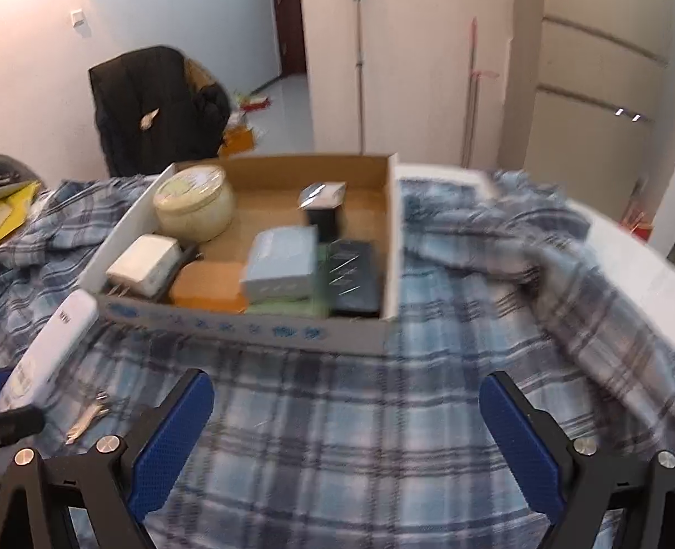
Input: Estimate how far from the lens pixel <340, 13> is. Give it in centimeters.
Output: 120.5
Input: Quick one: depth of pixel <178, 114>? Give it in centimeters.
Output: 121.1
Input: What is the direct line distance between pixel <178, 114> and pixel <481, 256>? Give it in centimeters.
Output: 140.2
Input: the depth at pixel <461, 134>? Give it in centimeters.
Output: 146.6
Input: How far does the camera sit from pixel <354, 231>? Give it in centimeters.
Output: 29.0
